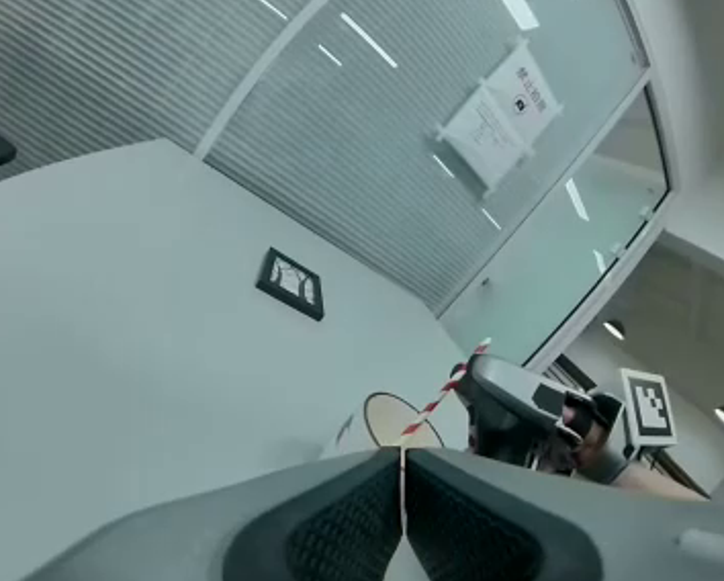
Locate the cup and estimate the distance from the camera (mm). (397, 422), 237 millimetres
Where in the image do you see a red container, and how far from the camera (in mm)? No red container in view, so I can't say.
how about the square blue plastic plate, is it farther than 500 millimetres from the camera I can't see the square blue plastic plate here.
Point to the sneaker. I don't see a sneaker.
